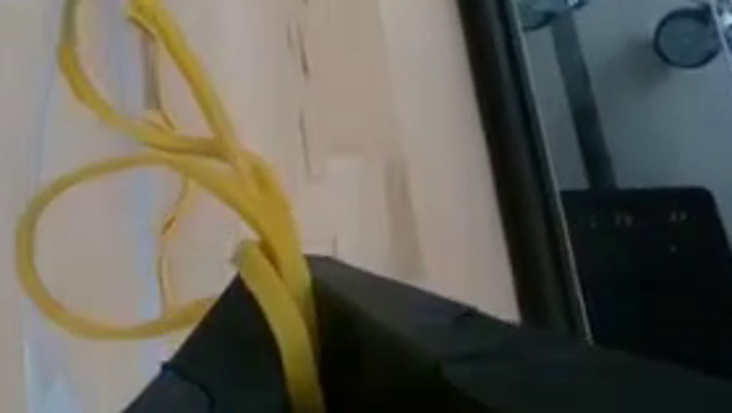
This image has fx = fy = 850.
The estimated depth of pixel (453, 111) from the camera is 0.447 meters.
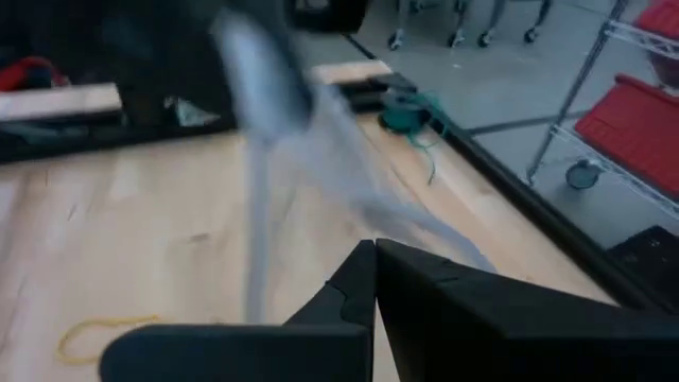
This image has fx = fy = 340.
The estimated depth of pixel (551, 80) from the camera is 2.625 meters.
